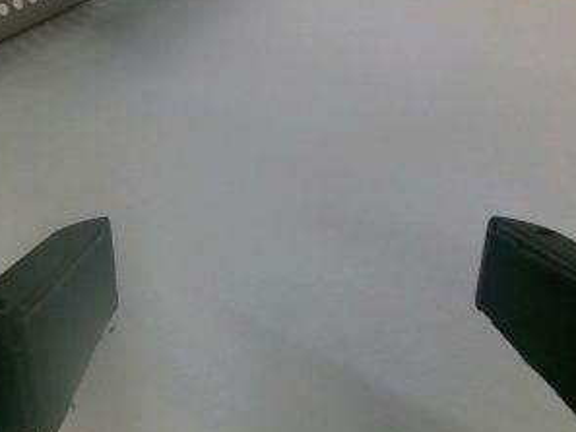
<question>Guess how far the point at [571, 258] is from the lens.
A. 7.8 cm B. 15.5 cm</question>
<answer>A</answer>
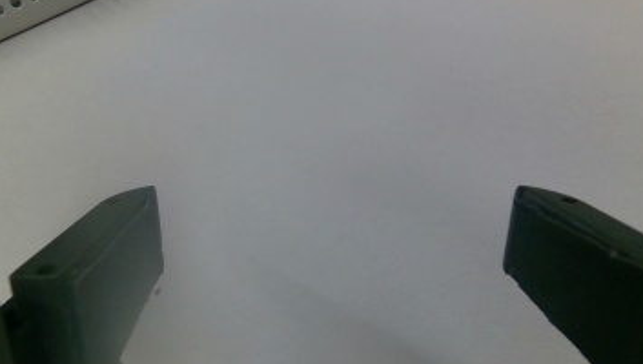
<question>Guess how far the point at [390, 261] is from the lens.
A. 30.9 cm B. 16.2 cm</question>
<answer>B</answer>
